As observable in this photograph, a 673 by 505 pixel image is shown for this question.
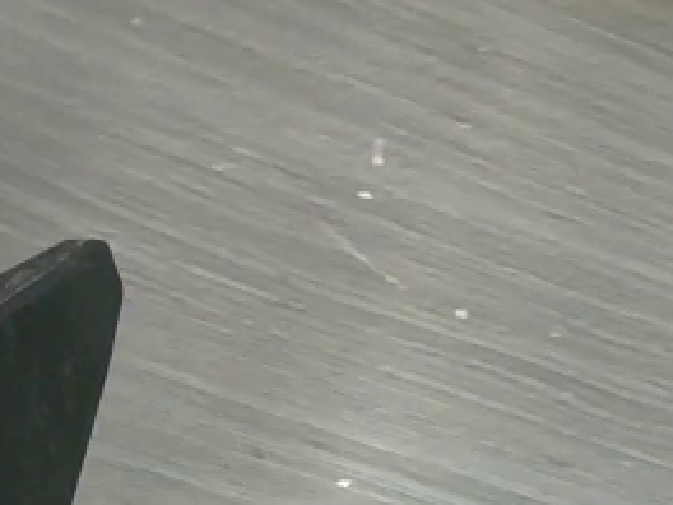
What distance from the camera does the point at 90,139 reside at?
0.40 meters

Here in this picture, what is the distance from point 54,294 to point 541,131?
0.32 m

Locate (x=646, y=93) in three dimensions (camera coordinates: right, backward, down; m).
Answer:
(0.128, -0.442, -0.066)

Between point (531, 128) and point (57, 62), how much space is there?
0.589 ft

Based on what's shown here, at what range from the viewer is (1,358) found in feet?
0.38

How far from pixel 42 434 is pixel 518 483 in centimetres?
28.8

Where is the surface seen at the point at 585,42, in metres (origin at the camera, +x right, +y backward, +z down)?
(0.103, -0.442, -0.087)

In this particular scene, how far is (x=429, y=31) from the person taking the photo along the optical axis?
1.411ft

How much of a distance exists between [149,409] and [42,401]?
0.828 ft

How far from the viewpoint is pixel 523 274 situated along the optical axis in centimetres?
41.3

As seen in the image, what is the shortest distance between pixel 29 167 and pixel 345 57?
0.12 metres

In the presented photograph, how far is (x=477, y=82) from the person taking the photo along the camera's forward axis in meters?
0.43

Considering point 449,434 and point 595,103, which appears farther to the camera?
point 595,103

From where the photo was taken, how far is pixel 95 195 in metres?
0.39

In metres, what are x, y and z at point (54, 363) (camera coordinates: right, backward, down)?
(-0.032, -0.132, 0.012)

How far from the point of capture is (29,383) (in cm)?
12.5

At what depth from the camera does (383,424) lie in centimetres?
39.0

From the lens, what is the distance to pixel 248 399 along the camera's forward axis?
0.38m

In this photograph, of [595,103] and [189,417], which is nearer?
[189,417]

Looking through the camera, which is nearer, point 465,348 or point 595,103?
point 465,348

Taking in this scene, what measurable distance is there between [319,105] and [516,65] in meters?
0.08
